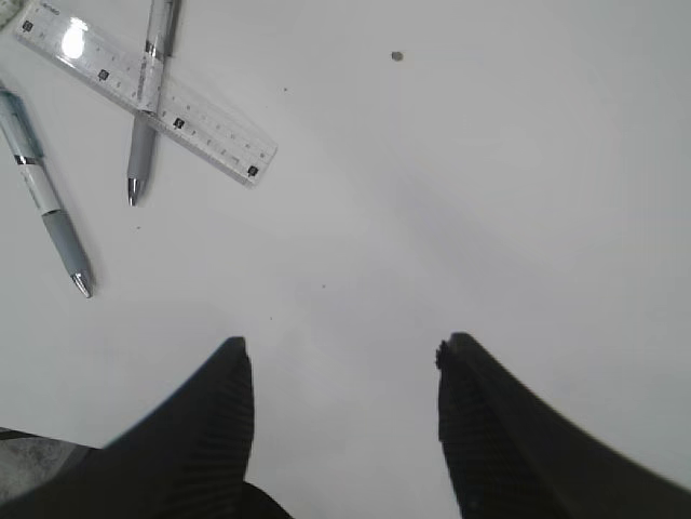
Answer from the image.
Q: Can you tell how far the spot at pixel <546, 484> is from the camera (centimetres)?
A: 6.5 centimetres
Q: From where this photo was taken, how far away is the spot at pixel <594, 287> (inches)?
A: 11.5 inches
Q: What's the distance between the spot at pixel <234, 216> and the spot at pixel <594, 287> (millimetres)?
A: 208 millimetres
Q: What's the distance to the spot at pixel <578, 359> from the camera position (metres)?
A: 0.296 metres
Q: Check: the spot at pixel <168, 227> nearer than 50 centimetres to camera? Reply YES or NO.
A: YES
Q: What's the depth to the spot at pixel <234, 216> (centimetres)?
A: 31.7 centimetres
